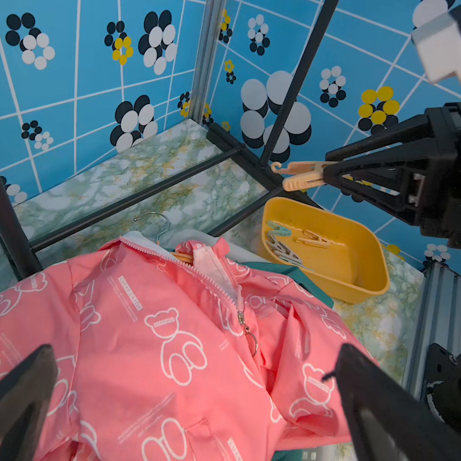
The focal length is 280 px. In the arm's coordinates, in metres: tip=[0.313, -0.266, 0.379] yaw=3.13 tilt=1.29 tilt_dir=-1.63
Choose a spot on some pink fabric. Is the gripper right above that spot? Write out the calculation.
Pink fabric: pixel (166, 396)
Where the gripper would land: (151, 448)
Offset right in the image ≈ 0.009 m
Offset up in the image ≈ 0.031 m
Image right, in the arm's axes = (cos(yaw), sin(yaw)) = (cos(3.13), sin(3.13)) = (-1.000, 0.012)
Image up, in the arm's axes = (-sin(yaw), cos(yaw)) = (-0.012, -1.000)
Move = offset right × image right + offset up × image up = 0.009 × (-1.000, 0.012) + 0.031 × (-0.012, -1.000) = (-0.009, -0.031) m
Goal = tip + move = (0.313, -0.266) + (-0.009, -0.031) = (0.304, -0.297) m
Length of the move = √((-0.009)² + (-0.031)²) = 0.032 m
Lined up (within 0.02 m)? 0.032 ≥ 0.02, so no
